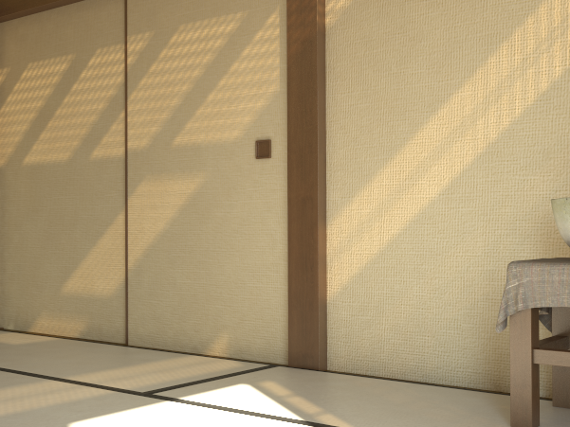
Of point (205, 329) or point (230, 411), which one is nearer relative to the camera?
point (230, 411)

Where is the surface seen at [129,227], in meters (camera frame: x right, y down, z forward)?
(-0.97, 0.09, 5.16)

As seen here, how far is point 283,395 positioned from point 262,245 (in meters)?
1.14

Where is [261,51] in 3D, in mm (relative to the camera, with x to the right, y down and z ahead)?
(-131, -880, 4574)

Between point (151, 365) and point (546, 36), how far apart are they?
8.06ft

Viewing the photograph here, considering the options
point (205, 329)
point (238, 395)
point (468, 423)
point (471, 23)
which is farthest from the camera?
point (205, 329)

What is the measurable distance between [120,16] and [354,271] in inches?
91.0

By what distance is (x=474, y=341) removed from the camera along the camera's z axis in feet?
12.6

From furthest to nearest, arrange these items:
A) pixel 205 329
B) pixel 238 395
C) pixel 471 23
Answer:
pixel 205 329, pixel 471 23, pixel 238 395

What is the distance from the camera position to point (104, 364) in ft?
14.3

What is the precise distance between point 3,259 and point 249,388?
2.95 metres

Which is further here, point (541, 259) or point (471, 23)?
point (471, 23)

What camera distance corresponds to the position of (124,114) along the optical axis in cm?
523

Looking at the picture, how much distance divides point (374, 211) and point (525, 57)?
39.1 inches

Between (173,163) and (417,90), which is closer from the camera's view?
(417,90)

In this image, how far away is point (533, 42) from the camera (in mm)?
3712

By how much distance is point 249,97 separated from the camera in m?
4.62

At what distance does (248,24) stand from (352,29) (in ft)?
2.22

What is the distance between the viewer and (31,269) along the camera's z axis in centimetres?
576

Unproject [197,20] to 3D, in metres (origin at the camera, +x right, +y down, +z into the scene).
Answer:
(-0.51, -1.12, 4.85)

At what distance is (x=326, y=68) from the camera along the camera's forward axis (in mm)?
4323

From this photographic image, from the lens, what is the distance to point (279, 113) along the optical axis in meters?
4.50

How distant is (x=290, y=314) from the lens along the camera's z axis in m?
4.34
